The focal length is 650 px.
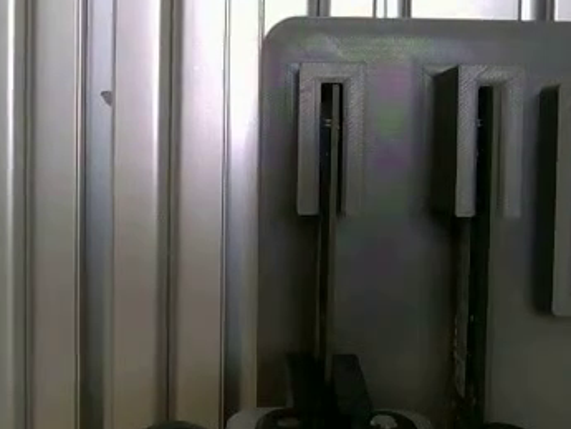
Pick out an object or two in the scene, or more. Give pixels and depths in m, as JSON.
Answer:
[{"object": "grey holder plate", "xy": [396, 302], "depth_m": 0.175}, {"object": "ram", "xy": [325, 260], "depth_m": 0.167}, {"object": "slatted aluminium table", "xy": [38, 187], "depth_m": 0.177}]

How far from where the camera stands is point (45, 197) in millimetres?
178

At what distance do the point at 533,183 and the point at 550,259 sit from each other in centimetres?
2.0

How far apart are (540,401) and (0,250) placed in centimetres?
15.2

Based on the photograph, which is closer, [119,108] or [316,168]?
[316,168]

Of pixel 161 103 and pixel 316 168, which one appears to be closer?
pixel 316 168

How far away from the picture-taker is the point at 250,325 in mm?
183

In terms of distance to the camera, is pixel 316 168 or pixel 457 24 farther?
pixel 457 24

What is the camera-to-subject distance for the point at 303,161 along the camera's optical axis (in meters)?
0.150

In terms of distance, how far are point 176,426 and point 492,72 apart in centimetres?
10.2

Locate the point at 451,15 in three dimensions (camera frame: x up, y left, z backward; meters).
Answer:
(0.054, -0.045, -0.174)

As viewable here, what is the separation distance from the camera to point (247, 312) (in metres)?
0.183

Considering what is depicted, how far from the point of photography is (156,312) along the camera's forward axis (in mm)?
181

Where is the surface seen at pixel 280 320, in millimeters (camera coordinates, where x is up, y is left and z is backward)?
(-28, 1, -178)

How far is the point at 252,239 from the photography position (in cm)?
18.1

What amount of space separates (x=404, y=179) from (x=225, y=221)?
0.050 meters

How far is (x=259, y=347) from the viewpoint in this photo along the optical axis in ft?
0.588

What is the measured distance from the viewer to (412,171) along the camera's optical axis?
17.2 centimetres
